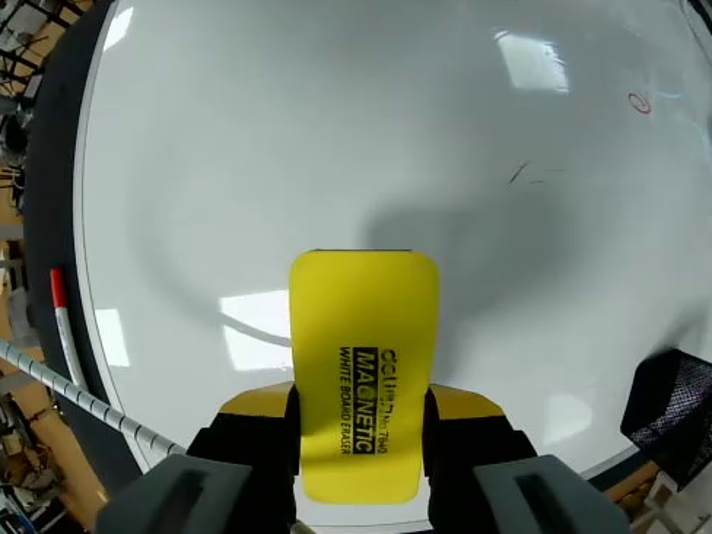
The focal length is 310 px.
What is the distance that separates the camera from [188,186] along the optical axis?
17.4cm

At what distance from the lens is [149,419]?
0.633ft

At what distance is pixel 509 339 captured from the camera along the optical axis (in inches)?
6.60

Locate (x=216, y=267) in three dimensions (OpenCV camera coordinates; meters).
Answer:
(-0.086, 0.001, 0.176)

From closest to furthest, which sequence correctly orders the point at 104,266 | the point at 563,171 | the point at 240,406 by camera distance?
the point at 240,406
the point at 563,171
the point at 104,266

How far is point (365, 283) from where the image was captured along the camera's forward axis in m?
0.091

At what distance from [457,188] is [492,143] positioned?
0.037 m

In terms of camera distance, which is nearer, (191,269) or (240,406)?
(240,406)

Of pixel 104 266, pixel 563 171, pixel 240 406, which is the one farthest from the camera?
pixel 104 266

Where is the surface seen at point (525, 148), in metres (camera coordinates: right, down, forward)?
(0.104, -0.072, 0.157)

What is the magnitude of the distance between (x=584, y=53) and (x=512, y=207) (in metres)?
0.157

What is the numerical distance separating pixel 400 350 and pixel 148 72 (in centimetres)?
27.2

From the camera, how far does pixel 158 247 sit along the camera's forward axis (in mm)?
179

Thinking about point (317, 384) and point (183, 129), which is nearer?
point (317, 384)

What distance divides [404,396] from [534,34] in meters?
0.246

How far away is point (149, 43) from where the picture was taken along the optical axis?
0.169 m

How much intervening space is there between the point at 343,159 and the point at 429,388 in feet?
0.416

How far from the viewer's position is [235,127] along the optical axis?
0.169m

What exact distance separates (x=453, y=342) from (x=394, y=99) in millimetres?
146

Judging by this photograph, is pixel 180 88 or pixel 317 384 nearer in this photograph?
pixel 317 384

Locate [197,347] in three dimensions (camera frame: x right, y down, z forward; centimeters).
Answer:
(-10.6, 5.5, 18.2)

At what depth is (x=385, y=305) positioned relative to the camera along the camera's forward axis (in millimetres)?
91

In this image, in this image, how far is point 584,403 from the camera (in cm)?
16.8
